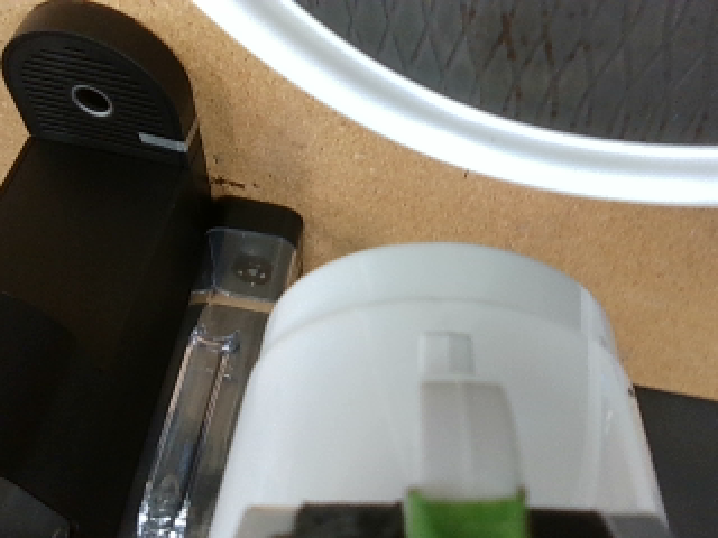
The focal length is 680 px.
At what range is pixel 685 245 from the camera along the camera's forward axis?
1.705ft

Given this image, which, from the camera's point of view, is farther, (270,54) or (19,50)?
(19,50)

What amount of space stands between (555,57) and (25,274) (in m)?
0.375

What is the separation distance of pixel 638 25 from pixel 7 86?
0.426 metres

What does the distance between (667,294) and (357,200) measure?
27.2cm

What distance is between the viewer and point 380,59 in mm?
192

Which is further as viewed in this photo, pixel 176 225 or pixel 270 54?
pixel 176 225

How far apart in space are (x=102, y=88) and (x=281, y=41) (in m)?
0.309

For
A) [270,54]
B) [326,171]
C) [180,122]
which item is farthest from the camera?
[326,171]

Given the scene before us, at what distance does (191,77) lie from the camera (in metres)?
0.463

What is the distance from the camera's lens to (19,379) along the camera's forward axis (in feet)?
1.082

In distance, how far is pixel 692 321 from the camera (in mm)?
607

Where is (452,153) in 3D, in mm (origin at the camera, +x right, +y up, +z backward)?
(24, 33, -199)

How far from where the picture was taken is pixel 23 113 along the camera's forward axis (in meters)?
0.480

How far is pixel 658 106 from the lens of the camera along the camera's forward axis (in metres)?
0.188

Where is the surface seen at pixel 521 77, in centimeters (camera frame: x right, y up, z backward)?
(4.1, 5.2, -18.9)

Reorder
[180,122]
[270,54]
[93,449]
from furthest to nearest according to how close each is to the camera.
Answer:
[180,122]
[93,449]
[270,54]

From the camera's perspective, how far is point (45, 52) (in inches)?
16.76

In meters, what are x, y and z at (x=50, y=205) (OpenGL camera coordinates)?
(-0.218, 0.043, -0.470)

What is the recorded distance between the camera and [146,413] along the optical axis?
50.2 centimetres

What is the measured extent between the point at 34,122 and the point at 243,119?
5.74 inches

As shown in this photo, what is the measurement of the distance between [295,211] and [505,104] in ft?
1.287

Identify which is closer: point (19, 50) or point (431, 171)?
point (19, 50)
